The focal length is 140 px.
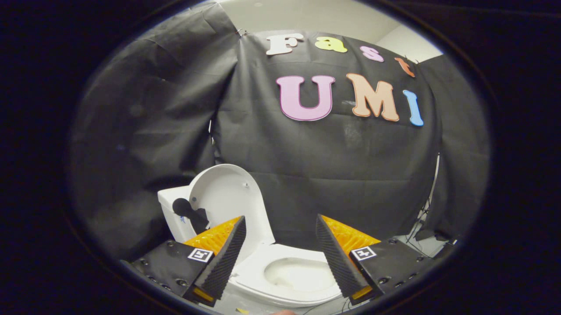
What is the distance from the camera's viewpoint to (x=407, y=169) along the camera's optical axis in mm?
628

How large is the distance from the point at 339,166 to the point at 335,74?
0.599 meters

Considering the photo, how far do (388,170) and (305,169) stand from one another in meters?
0.476

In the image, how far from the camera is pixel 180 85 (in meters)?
0.435

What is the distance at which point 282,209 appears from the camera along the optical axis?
2.416ft

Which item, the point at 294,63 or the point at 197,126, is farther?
the point at 294,63

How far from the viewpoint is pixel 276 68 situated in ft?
2.202

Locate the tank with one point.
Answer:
[168, 210]

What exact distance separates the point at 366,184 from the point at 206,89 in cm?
102.1

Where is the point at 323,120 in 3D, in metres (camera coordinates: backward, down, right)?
(-0.670, -0.242, 0.194)

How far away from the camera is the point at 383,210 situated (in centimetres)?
66.8

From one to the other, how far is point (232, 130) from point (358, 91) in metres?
0.737

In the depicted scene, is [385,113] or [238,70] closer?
[385,113]

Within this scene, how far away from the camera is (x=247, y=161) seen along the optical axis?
2.412ft

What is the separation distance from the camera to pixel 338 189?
690 mm

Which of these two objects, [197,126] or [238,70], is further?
[238,70]

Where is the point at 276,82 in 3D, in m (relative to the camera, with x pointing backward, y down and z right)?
(-0.680, -0.516, -0.042)

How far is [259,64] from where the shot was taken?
26.88 inches
